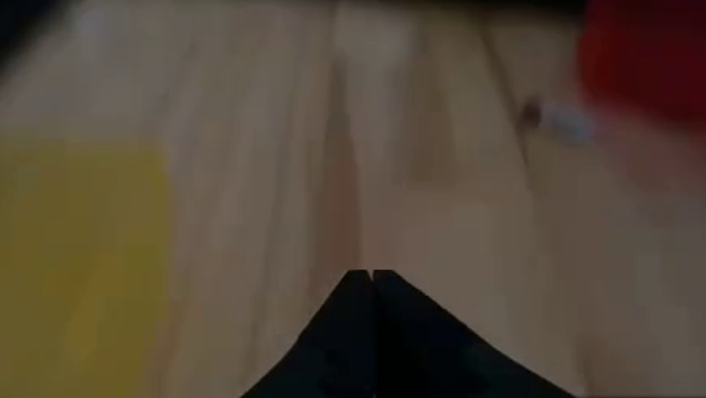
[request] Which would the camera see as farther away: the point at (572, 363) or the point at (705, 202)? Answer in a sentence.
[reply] Of the point at (572, 363) and the point at (705, 202), the one sitting further away is the point at (705, 202).
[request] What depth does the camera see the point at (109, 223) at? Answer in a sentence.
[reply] The camera sees the point at (109, 223) at a depth of 26.1 cm.
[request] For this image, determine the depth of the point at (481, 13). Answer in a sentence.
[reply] The depth of the point at (481, 13) is 52.6 cm.
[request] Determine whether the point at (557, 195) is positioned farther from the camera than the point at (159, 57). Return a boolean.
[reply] False
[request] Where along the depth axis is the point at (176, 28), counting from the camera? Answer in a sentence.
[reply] In camera coordinates, the point at (176, 28) has a depth of 44.9 cm.
